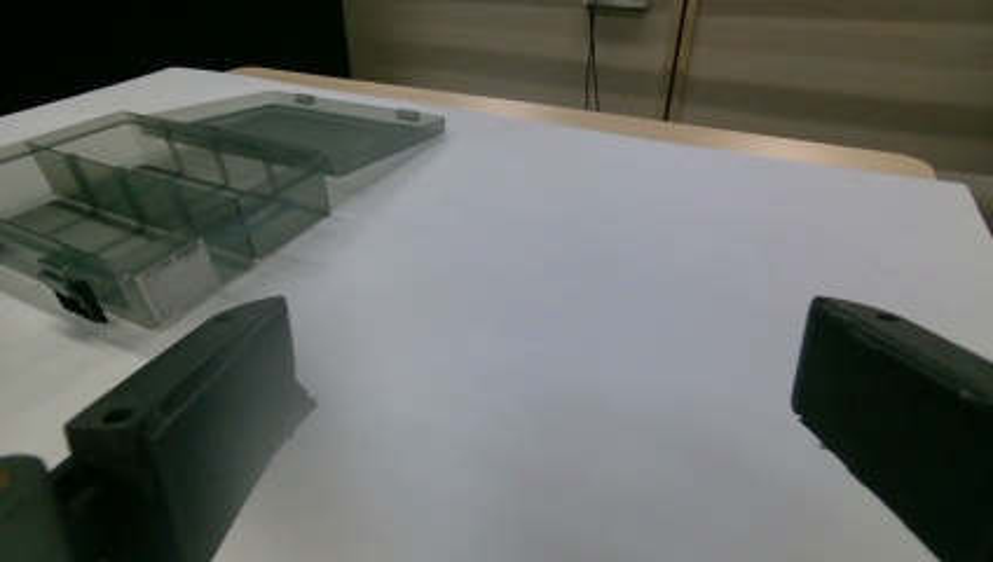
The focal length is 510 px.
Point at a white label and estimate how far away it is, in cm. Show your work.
Location: (176, 282)
Edge pixels: (148, 301), (212, 266)
Apparent size = √((212 - 148)² + (301 - 266)²) = 73 px
True size ≈ 3.2 cm
Depth = focal length × true size / apparent size = 510 × 3.2 / 73 = 22.4 cm
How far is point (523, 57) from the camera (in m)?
1.534
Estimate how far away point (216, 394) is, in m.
0.066
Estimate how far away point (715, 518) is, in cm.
16.1
